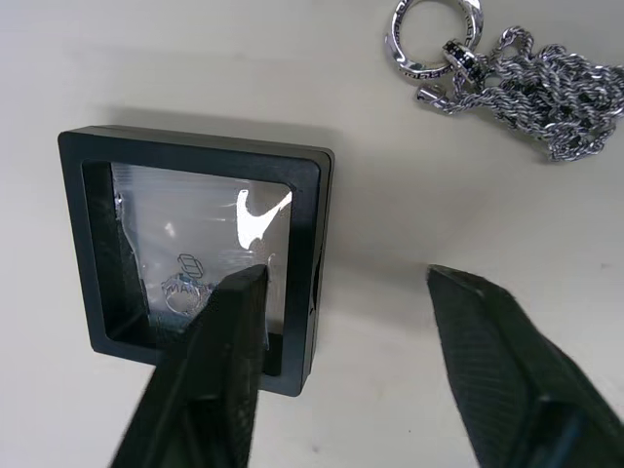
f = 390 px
Q: closer one? point x=246, y=312 / point x=254, y=124
[A] point x=246, y=312
[B] point x=254, y=124
A: A
Q: closer one? point x=593, y=153 / point x=338, y=249
[A] point x=593, y=153
[B] point x=338, y=249
A: A
Q: Estimate depth: point x=73, y=136.
[A] 7 inches
[B] 4 inches
[C] 2 inches
[D] 1 inch
A: B
Q: Checking: how far is point x=286, y=138 from my camera right now?
[A] 4 inches
[B] 6 inches
A: A
Q: Estimate depth: point x=151, y=63.
[A] 3 inches
[B] 4 inches
A: B
